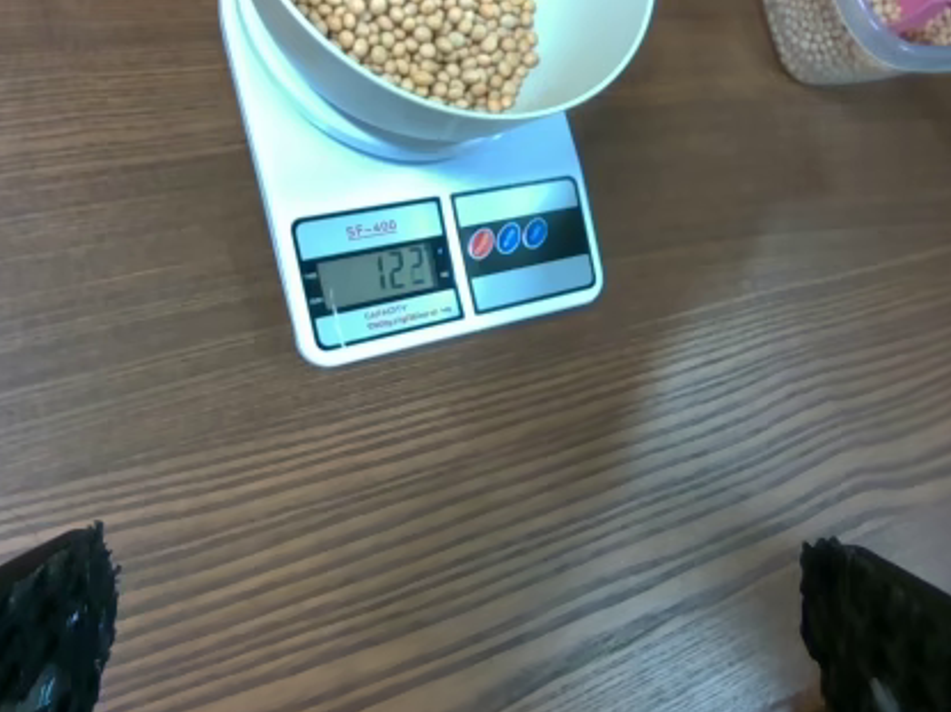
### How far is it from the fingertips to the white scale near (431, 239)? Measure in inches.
9.5 in, roughly.

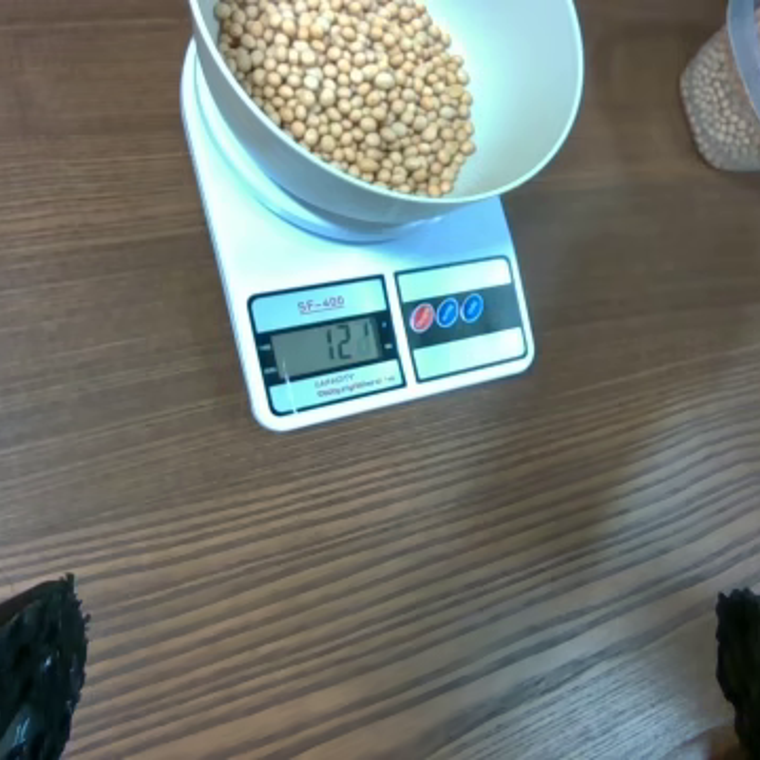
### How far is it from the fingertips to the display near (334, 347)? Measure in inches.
9.1 in, roughly.

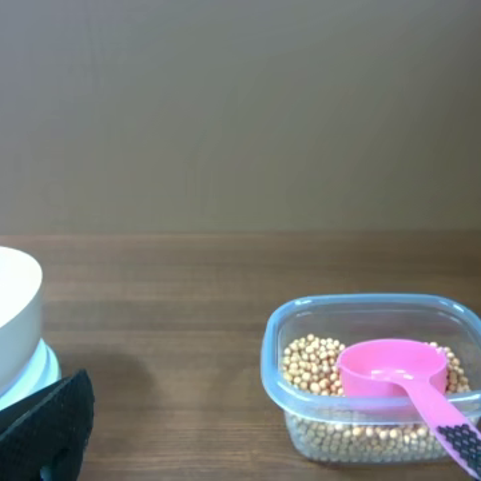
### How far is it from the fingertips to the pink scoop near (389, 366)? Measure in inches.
9.7 in, roughly.

